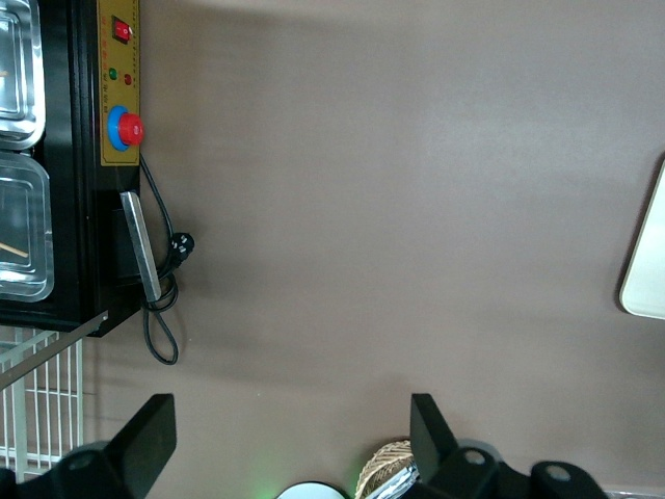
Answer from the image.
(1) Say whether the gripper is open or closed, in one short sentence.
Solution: The gripper is open.
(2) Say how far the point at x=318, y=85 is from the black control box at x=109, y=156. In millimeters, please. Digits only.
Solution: 283
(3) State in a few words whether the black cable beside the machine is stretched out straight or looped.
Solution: Looped
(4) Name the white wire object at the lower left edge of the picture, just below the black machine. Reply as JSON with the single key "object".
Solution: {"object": "white wire rack"}
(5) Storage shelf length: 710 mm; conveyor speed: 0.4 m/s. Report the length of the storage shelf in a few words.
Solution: 710 mm
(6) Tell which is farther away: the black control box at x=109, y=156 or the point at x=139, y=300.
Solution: point at x=139, y=300
